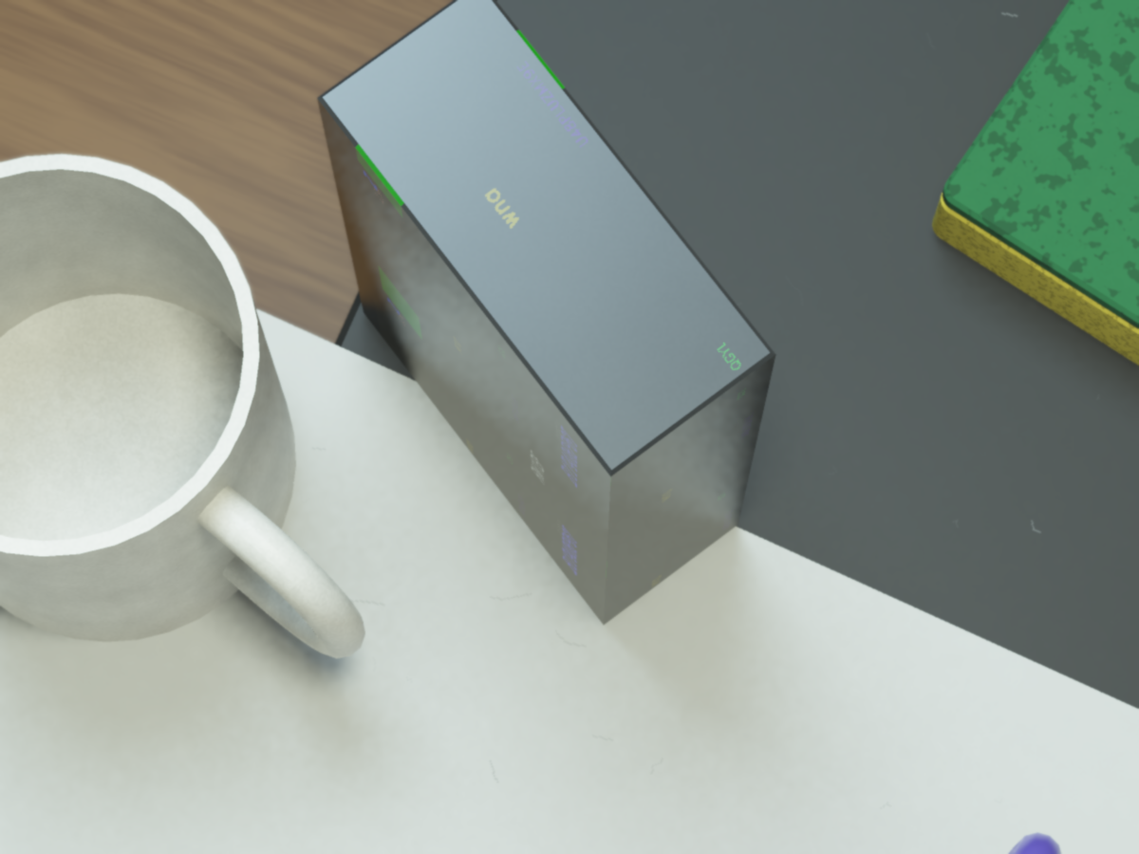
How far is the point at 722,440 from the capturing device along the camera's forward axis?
727 mm

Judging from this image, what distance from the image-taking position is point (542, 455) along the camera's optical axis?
741 millimetres

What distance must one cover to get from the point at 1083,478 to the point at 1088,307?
0.039 metres

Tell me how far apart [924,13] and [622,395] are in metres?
0.218

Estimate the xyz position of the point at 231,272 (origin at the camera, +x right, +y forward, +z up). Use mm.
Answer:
(-67, 747, 31)

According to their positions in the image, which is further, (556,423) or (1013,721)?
(1013,721)

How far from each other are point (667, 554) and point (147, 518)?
0.413 ft

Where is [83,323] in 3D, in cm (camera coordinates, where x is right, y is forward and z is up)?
(-10.9, 84.6, 2.3)

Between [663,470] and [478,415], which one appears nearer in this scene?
[663,470]

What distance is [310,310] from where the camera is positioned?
4.964ft

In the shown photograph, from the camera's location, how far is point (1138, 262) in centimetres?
82.2

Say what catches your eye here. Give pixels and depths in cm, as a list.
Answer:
- mug (140, 418): 84.1 cm

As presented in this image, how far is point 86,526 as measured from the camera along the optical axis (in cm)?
83.6

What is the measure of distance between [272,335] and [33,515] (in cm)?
6.7

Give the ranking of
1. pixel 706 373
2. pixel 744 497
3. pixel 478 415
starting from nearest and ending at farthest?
pixel 706 373 < pixel 478 415 < pixel 744 497

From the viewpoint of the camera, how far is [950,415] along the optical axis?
84.6 cm

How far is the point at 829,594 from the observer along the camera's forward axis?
2.745ft

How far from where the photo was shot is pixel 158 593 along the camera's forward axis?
793mm
